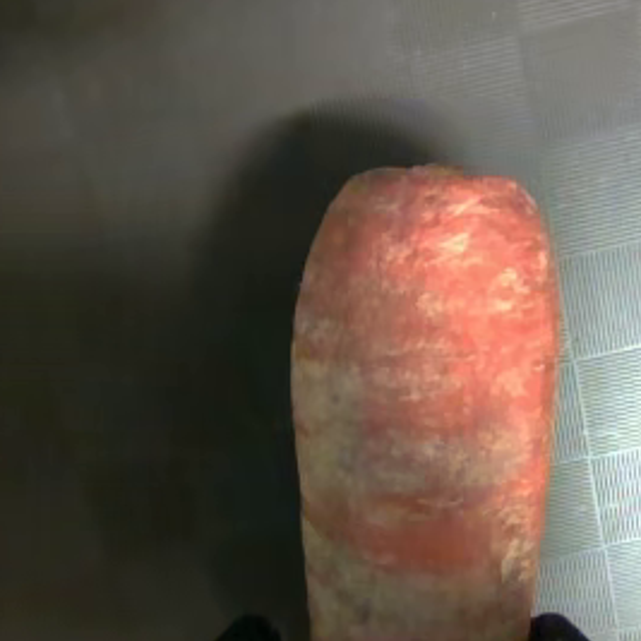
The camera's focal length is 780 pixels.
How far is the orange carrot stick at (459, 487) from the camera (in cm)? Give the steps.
Real size ≈ 2.3 cm
Opposite edges: (301, 487), (546, 487)
Size in pixels = 546 - 301 = 245 px
Distance = focal length · real size / size in pixels = 780 · 2.3 / 245 = 7.3 cm
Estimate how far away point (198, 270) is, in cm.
9.0
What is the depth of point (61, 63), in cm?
8.5
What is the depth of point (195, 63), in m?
0.085
